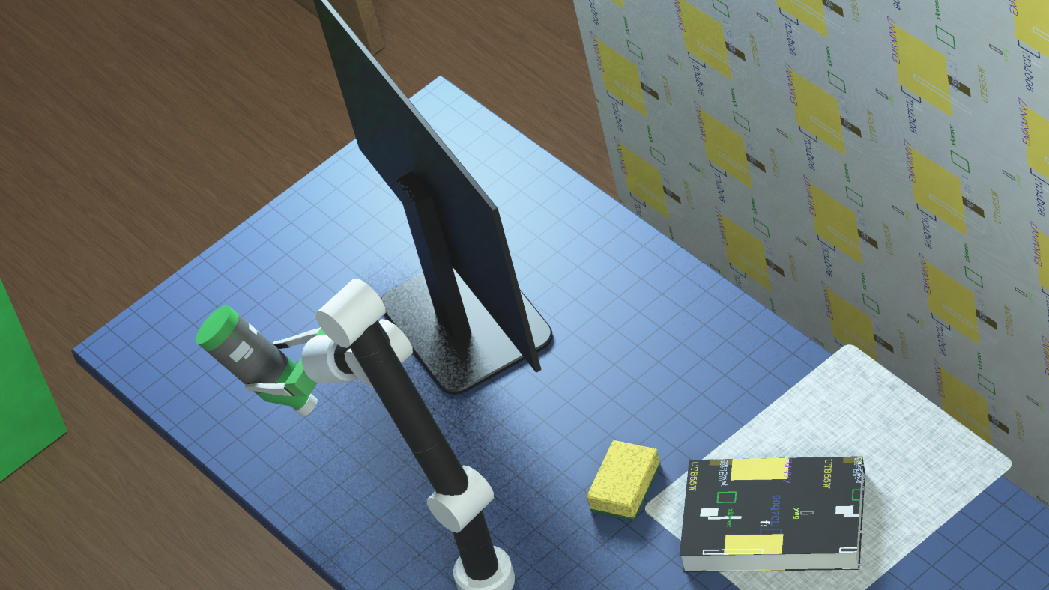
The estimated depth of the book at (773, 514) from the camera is 426 centimeters.
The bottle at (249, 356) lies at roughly 432 centimeters from the camera.
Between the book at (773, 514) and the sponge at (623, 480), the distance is 21 centimeters.
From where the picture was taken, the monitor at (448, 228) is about 440 centimeters away.
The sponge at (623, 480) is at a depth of 434 centimeters.
